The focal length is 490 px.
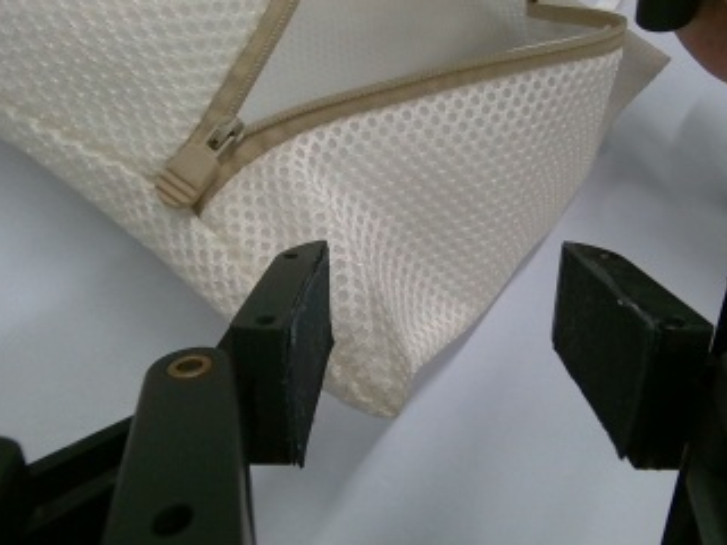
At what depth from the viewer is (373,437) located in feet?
0.535

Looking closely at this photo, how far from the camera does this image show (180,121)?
141 mm

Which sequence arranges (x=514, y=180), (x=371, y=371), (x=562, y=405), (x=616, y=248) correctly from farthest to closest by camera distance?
(x=616, y=248) > (x=562, y=405) > (x=514, y=180) > (x=371, y=371)

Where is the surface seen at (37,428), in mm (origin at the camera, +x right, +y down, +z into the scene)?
(-85, 41, 134)

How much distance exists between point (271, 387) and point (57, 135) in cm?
10.9

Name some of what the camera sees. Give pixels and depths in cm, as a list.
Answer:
- slider (191,166): 13.7 cm

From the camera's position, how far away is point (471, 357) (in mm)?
189

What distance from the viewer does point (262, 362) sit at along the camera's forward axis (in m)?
0.074

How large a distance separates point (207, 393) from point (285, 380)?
0.012 metres

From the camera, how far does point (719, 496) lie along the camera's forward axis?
0.060 meters

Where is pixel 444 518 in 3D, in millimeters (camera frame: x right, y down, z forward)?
(27, 82, 161)

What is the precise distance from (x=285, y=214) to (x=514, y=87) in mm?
77

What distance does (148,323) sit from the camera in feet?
0.505

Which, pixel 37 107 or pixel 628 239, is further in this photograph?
pixel 628 239

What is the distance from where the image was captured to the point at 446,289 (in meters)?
0.163

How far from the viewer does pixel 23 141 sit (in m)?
0.142

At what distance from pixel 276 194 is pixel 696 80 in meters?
0.372

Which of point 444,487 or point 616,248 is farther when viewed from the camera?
point 616,248
